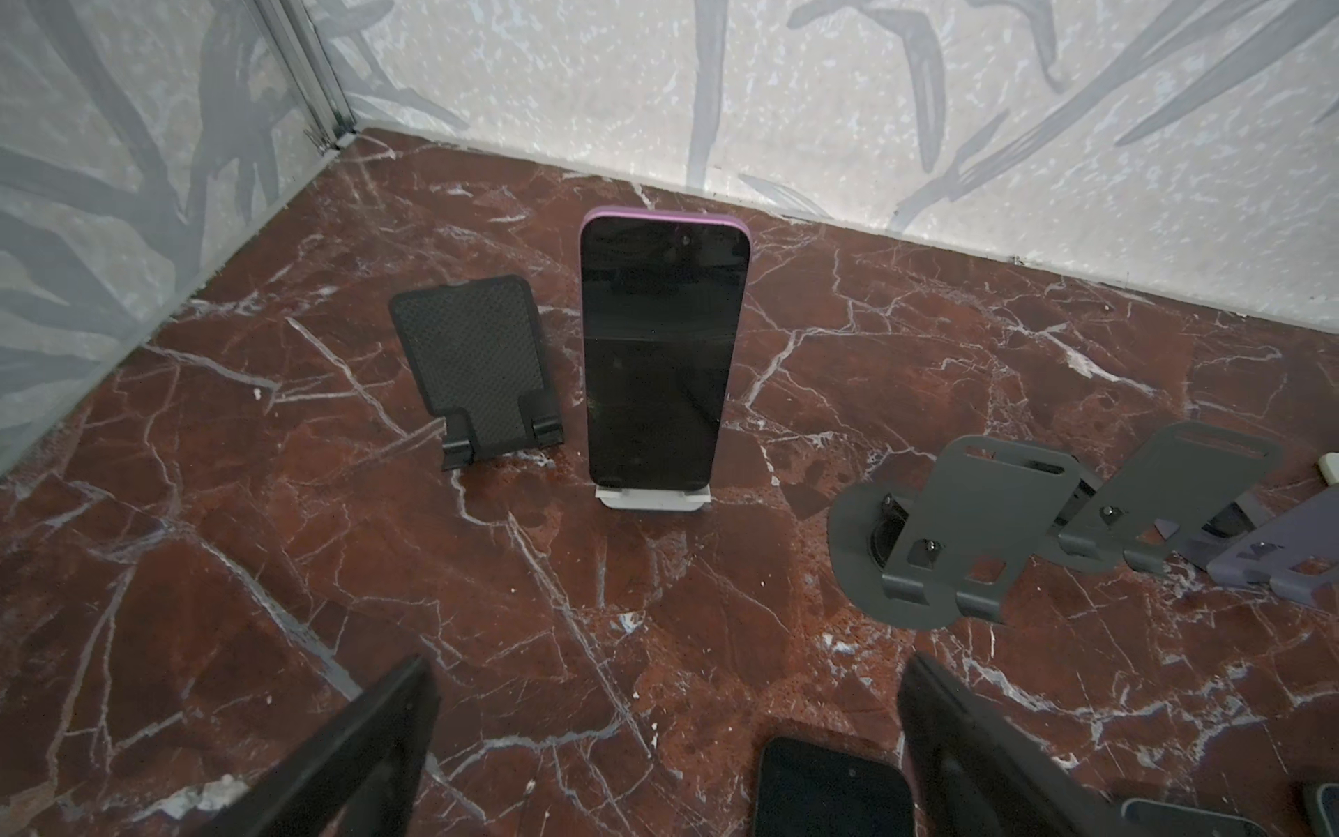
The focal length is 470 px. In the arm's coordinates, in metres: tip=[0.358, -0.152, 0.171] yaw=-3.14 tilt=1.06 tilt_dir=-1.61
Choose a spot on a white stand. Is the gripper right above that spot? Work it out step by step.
White stand: pixel (621, 498)
Spot straight below the gripper: (633, 728)
Error right in the picture ≈ -0.011 m
Error up in the picture ≈ 0.108 m
Picture right, in the arm's axes = (cos(yaw), sin(yaw)) = (cos(-3.14), sin(-3.14)) = (-1.000, -0.002)
Picture up, in the arm's axes = (-sin(yaw), cos(yaw)) = (0.002, -1.000)
Move = error right × picture right + error up × picture up = -0.011 × (-1.000, -0.002) + 0.108 × (0.002, -1.000) = (0.011, -0.108) m
Goal = tip + move = (0.358, -0.152) + (0.011, -0.108) = (0.369, -0.260) m
Length of the move = √(0.011² + (-0.108)²) = 0.109 m
Lined up (within 0.02 m)? 0.109 ≥ 0.02, so no
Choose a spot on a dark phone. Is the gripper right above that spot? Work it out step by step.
Dark phone: pixel (825, 792)
Spot straight below the gripper: (633, 728)
Error right in the picture ≈ 0.089 m
Error up in the picture ≈ -0.024 m
Picture right, in the arm's axes = (cos(yaw), sin(yaw)) = (cos(-3.14), sin(-3.14)) = (-1.000, -0.002)
Picture up, in the arm's axes = (-sin(yaw), cos(yaw)) = (0.002, -1.000)
Move = error right × picture right + error up × picture up = 0.089 × (-1.000, -0.002) + (-0.024) × (0.002, -1.000) = (-0.089, 0.024) m
Goal = tip + move = (0.358, -0.152) + (-0.089, 0.024) = (0.269, -0.128) m
Length of the move = √((-0.089)² + 0.024²) = 0.092 m
Lined up (within 0.02 m)? 0.092 ≥ 0.02, so no
